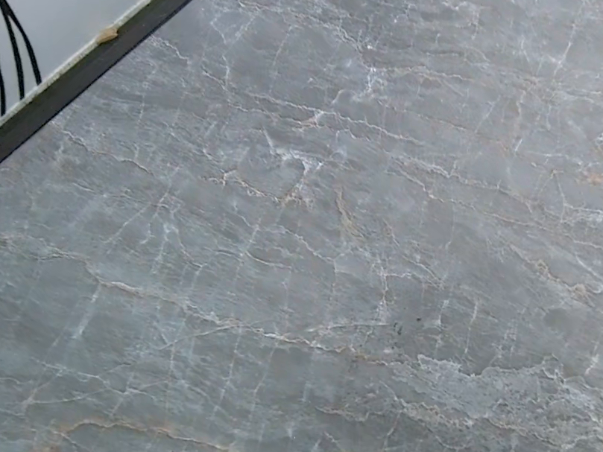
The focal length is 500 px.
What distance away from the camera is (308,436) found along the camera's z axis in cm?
20.9

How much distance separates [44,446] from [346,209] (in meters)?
0.154

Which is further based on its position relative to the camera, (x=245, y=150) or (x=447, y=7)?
(x=447, y=7)

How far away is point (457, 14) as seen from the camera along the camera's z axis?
32.9 centimetres

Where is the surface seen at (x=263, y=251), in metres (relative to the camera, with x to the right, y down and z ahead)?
(-0.015, 0.012, 0.255)

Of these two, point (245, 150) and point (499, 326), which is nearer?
point (499, 326)

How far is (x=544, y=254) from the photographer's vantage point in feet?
0.785

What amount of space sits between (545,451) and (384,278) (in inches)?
4.23

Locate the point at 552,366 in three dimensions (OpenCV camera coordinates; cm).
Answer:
(11.7, 6.1, 21.0)

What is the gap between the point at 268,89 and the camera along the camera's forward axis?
0.305m

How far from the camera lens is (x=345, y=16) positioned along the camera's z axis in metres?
0.331

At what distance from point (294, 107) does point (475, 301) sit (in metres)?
0.141

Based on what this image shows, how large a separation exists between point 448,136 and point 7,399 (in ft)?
0.753

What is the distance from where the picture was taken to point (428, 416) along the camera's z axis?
207 millimetres

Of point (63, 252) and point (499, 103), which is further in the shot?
point (499, 103)

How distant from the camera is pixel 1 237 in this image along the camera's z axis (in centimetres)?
27.0

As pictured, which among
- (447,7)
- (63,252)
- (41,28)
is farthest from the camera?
(41,28)

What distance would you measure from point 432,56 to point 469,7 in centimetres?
5.1

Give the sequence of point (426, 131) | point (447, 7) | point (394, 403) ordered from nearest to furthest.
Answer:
point (394, 403) < point (426, 131) < point (447, 7)

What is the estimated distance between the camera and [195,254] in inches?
10.13

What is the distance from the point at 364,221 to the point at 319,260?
0.100ft

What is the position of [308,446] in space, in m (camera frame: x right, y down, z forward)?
(0.003, 0.086, 0.207)

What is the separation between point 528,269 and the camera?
0.236m
